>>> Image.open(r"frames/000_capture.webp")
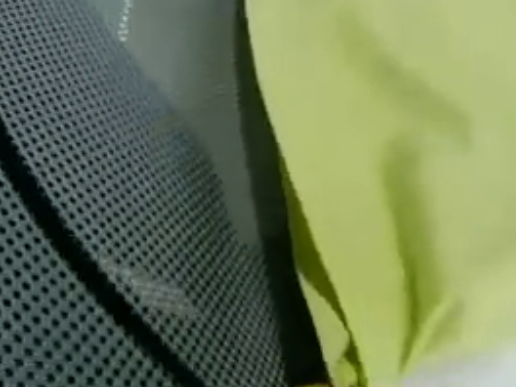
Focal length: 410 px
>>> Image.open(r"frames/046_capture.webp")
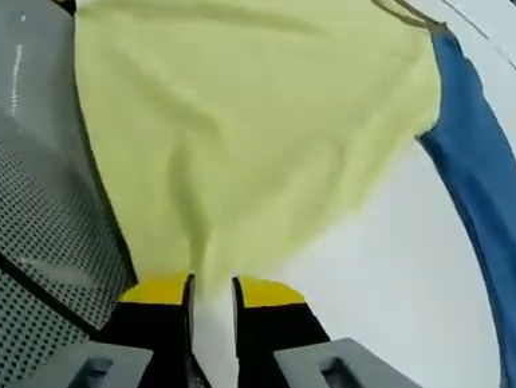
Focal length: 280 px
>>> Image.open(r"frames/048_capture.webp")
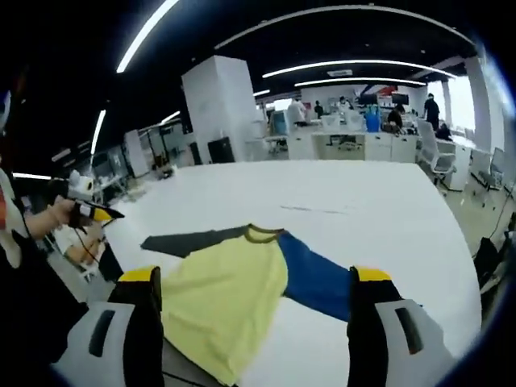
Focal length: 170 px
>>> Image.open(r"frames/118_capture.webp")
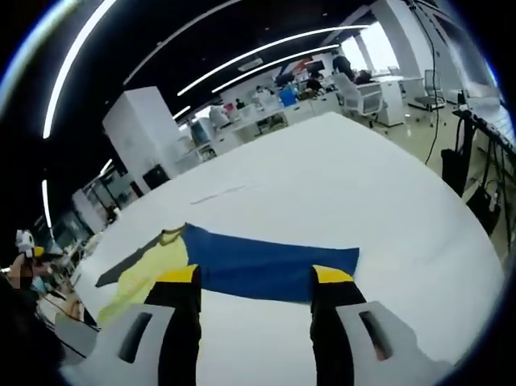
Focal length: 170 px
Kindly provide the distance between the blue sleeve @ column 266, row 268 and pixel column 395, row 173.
324 mm
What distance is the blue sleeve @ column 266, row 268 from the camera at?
251 mm
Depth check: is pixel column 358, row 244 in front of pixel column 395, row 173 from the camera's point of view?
yes
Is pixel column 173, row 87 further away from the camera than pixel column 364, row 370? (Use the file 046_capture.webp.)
yes
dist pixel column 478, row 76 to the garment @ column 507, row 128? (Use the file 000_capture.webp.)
33 mm
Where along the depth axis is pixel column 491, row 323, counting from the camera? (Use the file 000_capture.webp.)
128 mm
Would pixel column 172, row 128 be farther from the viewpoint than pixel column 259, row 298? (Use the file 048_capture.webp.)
yes
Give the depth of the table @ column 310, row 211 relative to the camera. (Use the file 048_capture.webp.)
593 mm
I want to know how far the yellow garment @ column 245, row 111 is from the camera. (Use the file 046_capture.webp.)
198 mm
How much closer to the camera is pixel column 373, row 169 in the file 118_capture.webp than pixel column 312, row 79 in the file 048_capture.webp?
4596 mm
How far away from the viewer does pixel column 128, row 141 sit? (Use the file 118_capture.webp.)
2538 mm
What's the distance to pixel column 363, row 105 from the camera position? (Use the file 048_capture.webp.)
4155 mm
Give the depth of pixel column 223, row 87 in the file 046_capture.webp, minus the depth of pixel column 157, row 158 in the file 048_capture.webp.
-5286 mm
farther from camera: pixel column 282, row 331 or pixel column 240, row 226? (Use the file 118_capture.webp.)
pixel column 240, row 226
